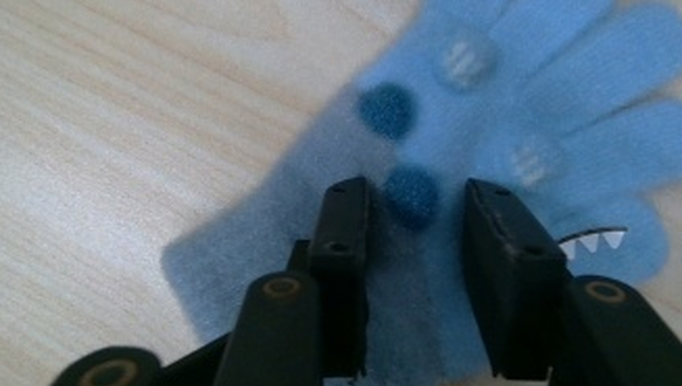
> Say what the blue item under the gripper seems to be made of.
Soft knitted fabric
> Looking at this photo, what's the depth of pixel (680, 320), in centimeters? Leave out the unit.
10.4
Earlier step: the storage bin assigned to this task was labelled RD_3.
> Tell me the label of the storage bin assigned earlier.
The assigned storage bin was labelled RD_3.
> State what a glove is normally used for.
It is worn on the hand to keep it warm or protected.
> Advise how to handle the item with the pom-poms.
Grip gently, avoid pulling the decorations
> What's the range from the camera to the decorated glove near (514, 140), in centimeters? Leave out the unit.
10.3
